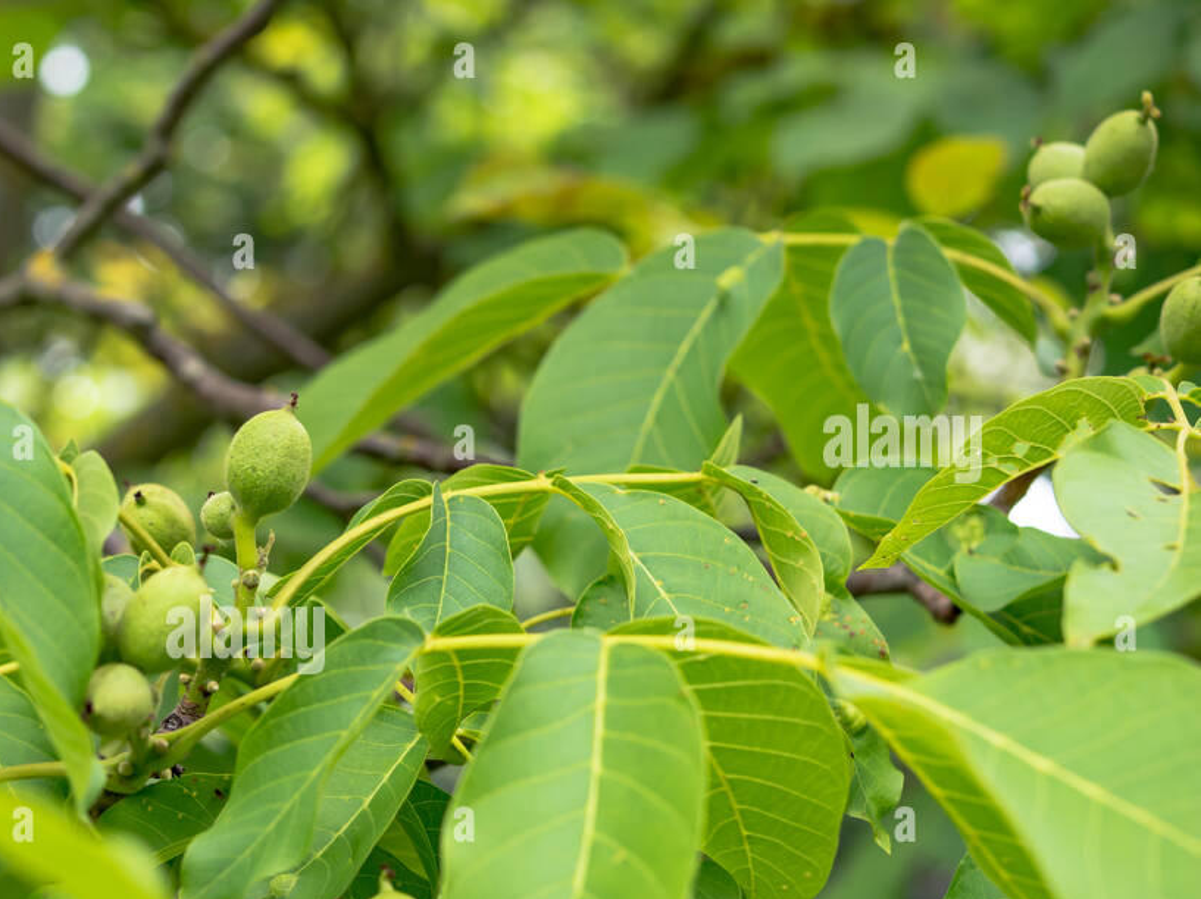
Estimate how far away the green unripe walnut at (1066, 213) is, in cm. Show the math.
Edges: (1023, 213), (1111, 214)
Real size: about 2.3 cm
Apparent size = sqrt((1111 - 1023)^2 + (214 - 213)^2) = 88 px
Focal length: about 2810 px
Depth = focal length * real size / apparent size = 2810 * 2.3 / 88 = 73.4 cm
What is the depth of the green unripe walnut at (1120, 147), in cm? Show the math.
Edges: (1121, 111), (1121, 196)
Real size: about 2.3 cm
Apparent size = 196 - 111 = 85 px
Depth = focal length * real size / apparent size = 2810 * 2.3 / 85 = 76.0 cm
